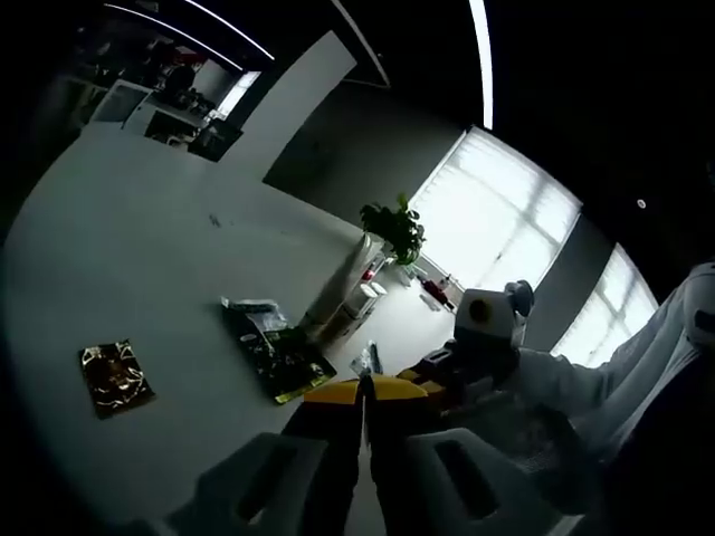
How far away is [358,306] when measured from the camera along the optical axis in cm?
31.8

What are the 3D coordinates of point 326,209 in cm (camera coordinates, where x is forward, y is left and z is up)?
(309.2, 47.3, 79.0)

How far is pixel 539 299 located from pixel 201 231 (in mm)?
2785

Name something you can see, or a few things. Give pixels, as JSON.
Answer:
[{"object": "sachet", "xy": [365, 359]}]

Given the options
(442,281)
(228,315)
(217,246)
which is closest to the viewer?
(228,315)

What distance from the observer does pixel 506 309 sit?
0.660ft

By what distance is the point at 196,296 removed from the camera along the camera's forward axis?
0.249m

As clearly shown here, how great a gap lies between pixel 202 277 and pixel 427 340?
633 mm

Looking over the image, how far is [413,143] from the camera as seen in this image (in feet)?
8.947

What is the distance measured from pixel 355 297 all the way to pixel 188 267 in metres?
0.252

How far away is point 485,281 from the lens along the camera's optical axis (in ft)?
7.733

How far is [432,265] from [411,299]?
1.651m

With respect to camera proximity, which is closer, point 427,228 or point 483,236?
point 483,236

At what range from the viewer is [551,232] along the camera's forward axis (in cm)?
203.9

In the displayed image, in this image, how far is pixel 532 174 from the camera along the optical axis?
2.144m

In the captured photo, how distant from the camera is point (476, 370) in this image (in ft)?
0.607

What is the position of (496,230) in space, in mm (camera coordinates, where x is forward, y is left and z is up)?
(2339, -1527, 424)

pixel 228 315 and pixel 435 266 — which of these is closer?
pixel 228 315
